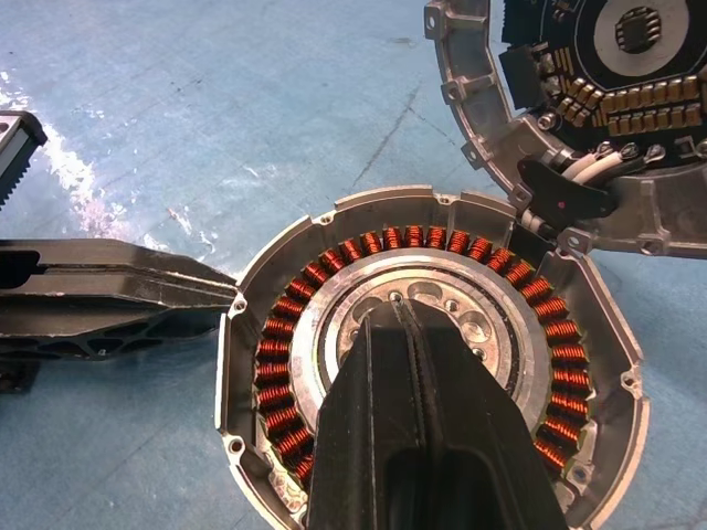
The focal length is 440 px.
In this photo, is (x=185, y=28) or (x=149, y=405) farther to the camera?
(x=185, y=28)

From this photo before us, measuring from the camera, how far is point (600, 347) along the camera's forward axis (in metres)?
0.105

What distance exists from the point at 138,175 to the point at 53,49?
0.473 ft

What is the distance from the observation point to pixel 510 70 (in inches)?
4.09

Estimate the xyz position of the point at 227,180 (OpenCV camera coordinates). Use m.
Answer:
(-0.052, -0.037, 0.190)

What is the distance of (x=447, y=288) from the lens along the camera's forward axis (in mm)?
116

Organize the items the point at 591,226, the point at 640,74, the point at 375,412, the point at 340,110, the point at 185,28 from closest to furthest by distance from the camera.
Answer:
the point at 375,412, the point at 640,74, the point at 591,226, the point at 340,110, the point at 185,28

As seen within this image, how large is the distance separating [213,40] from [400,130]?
0.139 m

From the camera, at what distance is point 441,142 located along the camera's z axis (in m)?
0.191

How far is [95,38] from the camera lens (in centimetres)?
27.1

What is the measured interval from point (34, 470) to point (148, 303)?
62 millimetres

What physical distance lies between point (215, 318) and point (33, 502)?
7.1 cm

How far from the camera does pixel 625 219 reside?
98 mm

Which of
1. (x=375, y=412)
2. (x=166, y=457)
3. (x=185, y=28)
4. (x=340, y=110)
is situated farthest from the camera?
(x=185, y=28)

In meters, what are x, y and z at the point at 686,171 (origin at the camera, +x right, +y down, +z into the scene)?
(0.066, -0.018, 0.084)

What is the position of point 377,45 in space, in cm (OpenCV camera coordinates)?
(1.7, -12.0, 23.7)

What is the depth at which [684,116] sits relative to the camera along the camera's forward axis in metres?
0.083

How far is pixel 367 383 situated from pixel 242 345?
0.168 ft

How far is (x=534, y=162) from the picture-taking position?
0.350ft

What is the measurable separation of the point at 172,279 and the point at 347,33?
0.626 feet

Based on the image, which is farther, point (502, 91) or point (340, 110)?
point (340, 110)

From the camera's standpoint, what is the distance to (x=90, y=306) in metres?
0.123
